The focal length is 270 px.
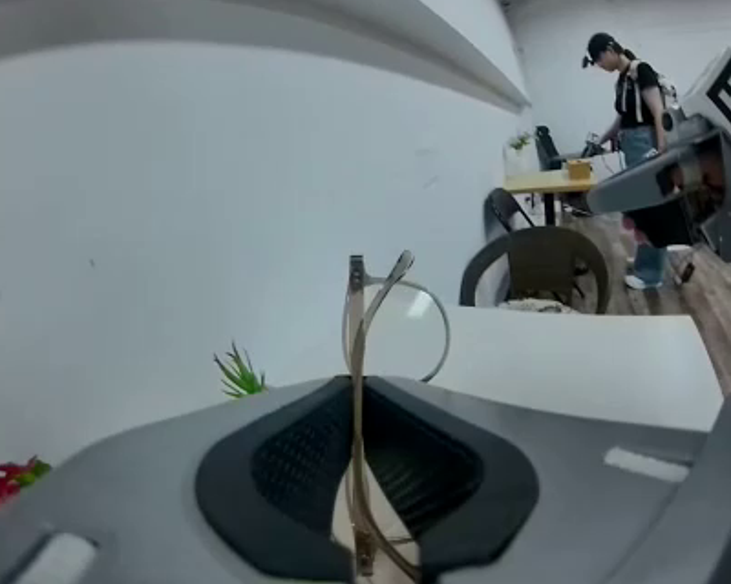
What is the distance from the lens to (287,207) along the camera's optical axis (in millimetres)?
464

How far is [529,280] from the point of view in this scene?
1102 mm

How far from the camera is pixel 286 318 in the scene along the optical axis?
484 mm

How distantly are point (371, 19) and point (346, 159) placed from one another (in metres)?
0.495

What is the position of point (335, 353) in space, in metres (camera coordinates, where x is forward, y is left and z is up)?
(0.507, 0.055, -0.113)

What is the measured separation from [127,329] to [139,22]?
446mm

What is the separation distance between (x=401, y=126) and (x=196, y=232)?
666mm

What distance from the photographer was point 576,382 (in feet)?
0.977

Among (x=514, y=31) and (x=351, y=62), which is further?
(x=514, y=31)

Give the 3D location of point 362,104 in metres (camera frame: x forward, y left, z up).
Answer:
(0.592, 0.004, 0.469)

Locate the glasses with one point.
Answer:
[384, 327]

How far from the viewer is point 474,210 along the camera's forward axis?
1.236 metres

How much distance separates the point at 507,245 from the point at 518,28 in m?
4.185

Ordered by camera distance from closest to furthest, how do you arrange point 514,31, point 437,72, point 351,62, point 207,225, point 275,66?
1. point 207,225
2. point 275,66
3. point 351,62
4. point 437,72
5. point 514,31

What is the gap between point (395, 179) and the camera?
718mm

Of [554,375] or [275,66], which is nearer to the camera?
[554,375]

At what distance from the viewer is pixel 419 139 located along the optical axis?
0.814 metres

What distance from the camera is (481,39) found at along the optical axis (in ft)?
3.262
